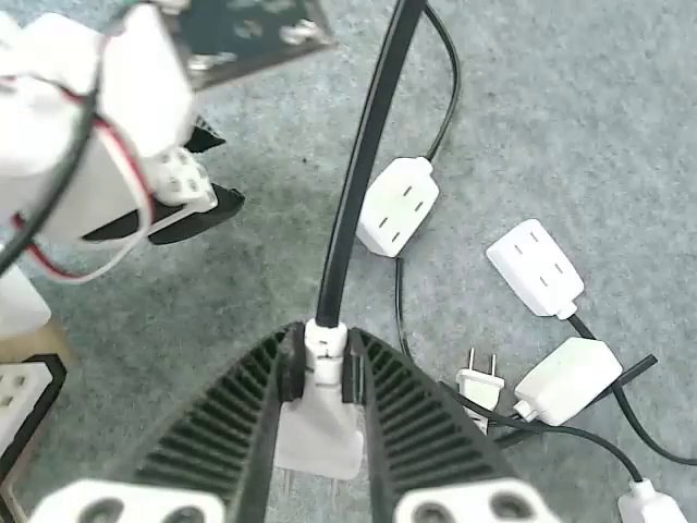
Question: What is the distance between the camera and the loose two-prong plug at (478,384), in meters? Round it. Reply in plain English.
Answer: The loose two-prong plug at (478,384) is at a depth of 0.26 meters.

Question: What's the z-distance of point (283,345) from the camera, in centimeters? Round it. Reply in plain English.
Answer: Looking through the camera, point (283,345) is about 12 centimeters away.

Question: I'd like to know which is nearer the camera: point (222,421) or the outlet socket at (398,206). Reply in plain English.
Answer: For point (222,421) versus the outlet socket at (398,206), closer to the camera is point (222,421).

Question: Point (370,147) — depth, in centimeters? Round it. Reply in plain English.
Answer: From the lens, point (370,147) is about 12 centimeters away.

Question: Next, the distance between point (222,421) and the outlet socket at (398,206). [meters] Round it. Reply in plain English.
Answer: A straight line from point (222,421) to the outlet socket at (398,206) would be 0.18 meters long.

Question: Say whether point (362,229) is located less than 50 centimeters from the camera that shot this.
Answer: Yes.

